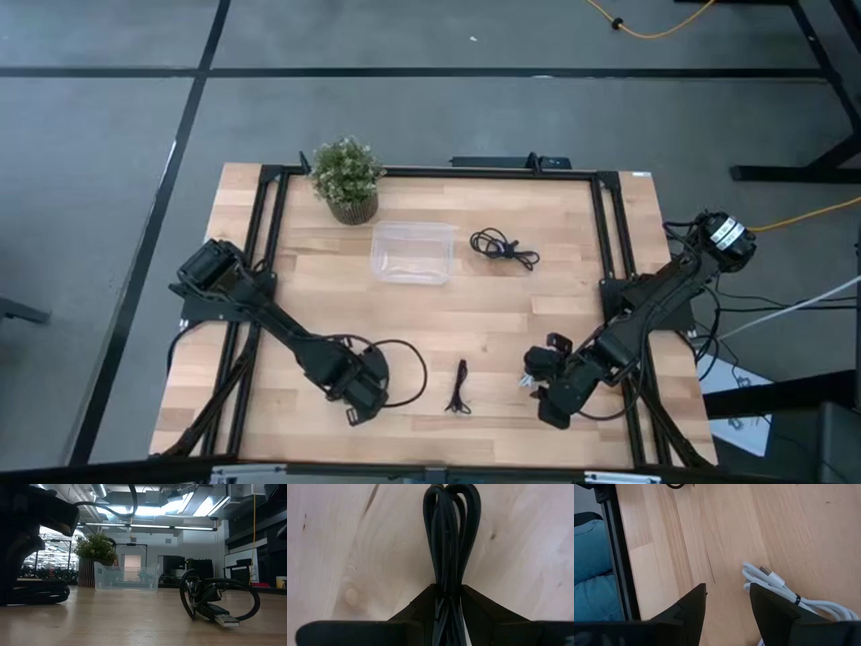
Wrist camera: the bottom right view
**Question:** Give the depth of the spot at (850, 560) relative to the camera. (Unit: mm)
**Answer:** 137 mm

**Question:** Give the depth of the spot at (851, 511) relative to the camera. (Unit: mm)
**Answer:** 138 mm

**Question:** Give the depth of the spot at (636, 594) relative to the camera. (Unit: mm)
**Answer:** 199 mm

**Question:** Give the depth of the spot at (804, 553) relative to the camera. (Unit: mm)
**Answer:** 147 mm

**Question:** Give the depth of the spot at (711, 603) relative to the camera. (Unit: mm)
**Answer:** 171 mm

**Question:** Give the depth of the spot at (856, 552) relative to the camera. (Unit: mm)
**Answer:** 136 mm

